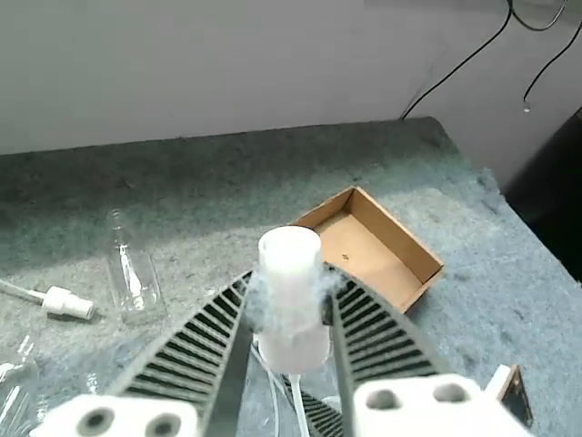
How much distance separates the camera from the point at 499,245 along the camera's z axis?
63.9cm

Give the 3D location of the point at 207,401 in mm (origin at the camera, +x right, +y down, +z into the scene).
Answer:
(-17, 37, 83)

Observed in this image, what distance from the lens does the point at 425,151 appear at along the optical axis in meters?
0.74

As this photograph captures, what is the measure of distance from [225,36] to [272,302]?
448mm

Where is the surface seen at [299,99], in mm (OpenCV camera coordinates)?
(13, -180, 627)

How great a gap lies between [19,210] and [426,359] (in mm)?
480

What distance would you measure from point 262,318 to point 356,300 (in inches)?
1.13

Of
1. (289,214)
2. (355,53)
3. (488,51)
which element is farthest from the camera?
(488,51)

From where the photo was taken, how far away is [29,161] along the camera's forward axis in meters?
0.48

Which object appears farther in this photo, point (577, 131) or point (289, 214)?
point (577, 131)

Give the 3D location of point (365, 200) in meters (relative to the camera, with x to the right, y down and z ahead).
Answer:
(0.100, -0.023, 0.553)

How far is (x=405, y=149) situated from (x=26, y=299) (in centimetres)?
59.7

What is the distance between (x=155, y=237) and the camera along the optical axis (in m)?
0.47

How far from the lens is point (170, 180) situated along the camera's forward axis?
0.53 meters

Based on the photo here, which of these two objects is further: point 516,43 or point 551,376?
point 516,43

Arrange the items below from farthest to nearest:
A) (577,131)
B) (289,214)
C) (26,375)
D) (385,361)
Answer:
(577,131), (289,214), (26,375), (385,361)

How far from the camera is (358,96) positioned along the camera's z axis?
68.0 centimetres

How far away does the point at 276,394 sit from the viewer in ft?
1.31

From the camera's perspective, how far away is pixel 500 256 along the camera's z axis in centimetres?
62.3

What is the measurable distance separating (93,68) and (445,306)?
1.662 ft

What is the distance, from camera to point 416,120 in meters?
0.80

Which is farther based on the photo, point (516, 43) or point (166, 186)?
point (516, 43)

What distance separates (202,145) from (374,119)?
0.33 m
